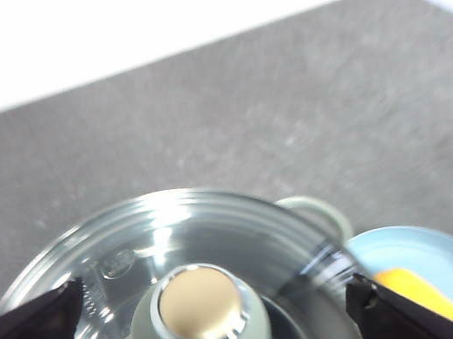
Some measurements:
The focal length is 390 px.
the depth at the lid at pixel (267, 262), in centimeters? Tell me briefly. Close to 29.8 cm.
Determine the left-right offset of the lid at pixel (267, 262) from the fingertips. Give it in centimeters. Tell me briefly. Approximately 3.8 cm right.
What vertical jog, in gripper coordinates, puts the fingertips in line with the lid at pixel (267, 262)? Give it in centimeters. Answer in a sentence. Move 7.1 cm down.
